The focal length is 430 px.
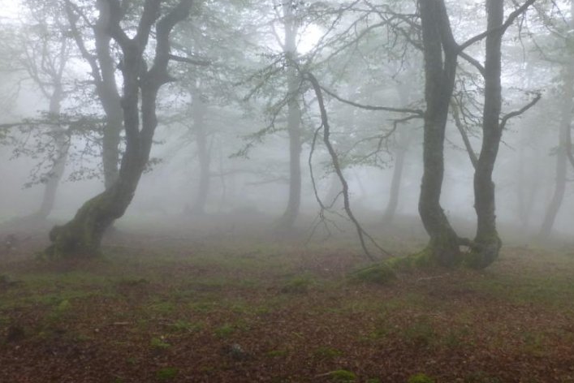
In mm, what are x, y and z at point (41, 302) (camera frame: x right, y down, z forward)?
(-4106, 1860, 7319)

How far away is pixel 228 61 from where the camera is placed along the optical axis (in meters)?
24.3

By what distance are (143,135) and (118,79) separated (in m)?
12.3

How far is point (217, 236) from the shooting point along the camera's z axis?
19.6 meters

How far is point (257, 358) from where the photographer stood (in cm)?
520

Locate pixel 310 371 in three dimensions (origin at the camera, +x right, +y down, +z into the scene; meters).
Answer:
(0.27, 2.04, 4.87)

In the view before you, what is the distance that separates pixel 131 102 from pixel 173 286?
5.10m

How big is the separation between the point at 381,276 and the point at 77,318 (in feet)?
18.3

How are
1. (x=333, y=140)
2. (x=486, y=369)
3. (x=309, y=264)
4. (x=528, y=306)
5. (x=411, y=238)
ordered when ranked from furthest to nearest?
(x=333, y=140) > (x=411, y=238) > (x=309, y=264) > (x=528, y=306) > (x=486, y=369)

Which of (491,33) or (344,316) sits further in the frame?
(491,33)

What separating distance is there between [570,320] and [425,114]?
16.6ft

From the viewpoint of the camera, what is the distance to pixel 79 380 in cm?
472

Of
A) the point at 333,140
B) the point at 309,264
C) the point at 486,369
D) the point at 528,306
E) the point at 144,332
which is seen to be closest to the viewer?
the point at 486,369

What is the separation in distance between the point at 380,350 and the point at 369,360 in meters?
0.33

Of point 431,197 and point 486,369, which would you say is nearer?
point 486,369

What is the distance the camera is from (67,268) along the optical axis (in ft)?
33.1

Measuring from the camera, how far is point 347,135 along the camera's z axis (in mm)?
24049

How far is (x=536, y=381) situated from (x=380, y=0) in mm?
26241

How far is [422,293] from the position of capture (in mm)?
7949

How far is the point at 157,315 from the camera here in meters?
6.82

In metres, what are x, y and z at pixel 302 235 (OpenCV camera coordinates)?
(0.73, 2.09, 20.32)

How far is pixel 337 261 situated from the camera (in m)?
12.2

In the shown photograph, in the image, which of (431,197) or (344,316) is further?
(431,197)
